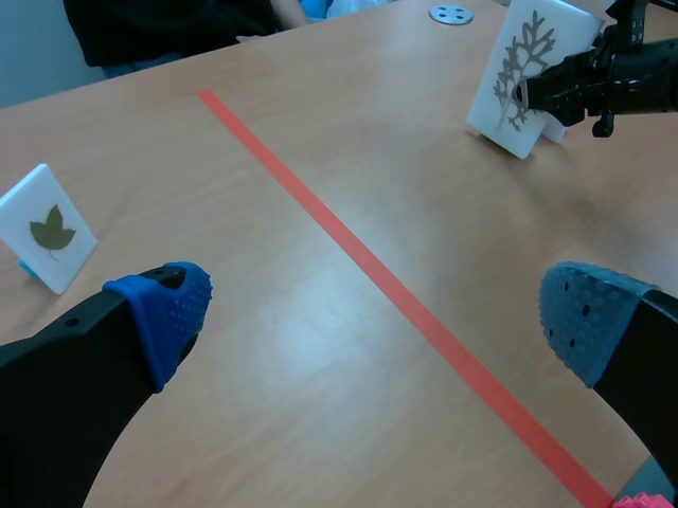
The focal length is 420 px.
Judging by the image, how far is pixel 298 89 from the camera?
52.5cm

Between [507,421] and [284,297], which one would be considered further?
[284,297]

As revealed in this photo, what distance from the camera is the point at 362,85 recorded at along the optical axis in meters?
0.538

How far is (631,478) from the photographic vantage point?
27.0cm

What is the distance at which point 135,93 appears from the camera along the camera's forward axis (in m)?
0.503

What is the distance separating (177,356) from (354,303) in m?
0.250

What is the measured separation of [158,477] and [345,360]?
144 millimetres

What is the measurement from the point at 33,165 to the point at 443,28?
588mm

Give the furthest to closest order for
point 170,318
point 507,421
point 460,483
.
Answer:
point 507,421
point 460,483
point 170,318

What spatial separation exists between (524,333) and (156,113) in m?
0.454

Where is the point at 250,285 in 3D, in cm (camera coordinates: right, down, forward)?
(-7.7, 2.0, 34.8)

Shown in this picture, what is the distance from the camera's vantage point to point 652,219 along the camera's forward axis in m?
0.416

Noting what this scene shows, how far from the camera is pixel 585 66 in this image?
344 millimetres

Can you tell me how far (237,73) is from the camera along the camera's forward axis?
54.0cm

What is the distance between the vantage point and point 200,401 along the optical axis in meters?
0.291

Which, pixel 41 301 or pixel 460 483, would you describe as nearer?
pixel 460 483

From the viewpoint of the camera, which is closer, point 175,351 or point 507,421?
point 175,351

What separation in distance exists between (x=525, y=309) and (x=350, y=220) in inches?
6.82

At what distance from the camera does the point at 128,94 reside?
501 millimetres

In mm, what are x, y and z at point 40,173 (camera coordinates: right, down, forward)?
(-220, -65, 300)

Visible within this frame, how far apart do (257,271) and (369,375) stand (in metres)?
0.129

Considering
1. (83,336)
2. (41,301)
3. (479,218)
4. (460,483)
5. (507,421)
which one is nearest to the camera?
(83,336)

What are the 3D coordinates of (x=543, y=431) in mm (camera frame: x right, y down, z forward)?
(141, 119, 289)
